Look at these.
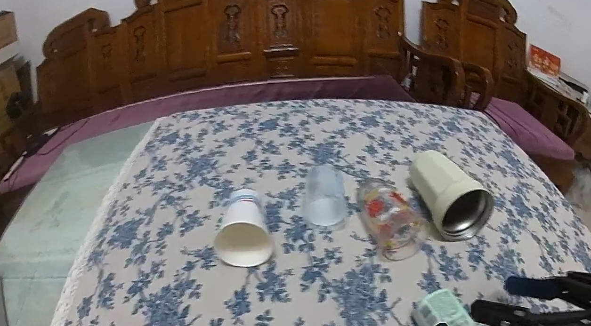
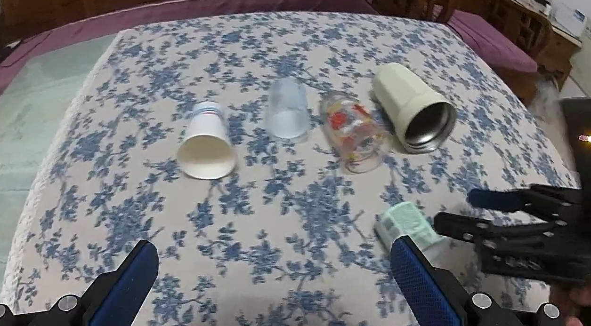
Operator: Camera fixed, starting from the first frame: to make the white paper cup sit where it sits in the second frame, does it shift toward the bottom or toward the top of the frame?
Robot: toward the top
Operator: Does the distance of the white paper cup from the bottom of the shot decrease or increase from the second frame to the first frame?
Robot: decrease
